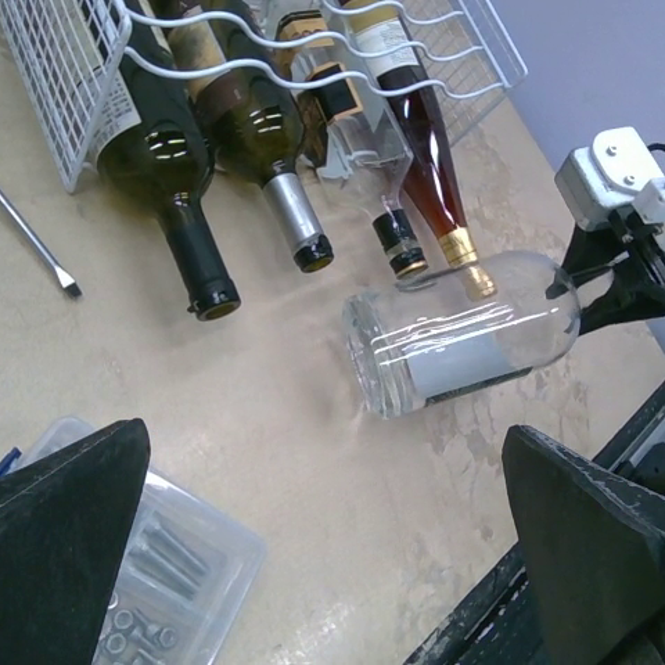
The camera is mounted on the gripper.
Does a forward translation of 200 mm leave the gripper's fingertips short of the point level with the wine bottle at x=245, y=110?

yes

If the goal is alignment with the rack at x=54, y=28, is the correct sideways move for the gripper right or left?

left

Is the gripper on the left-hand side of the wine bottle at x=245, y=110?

no

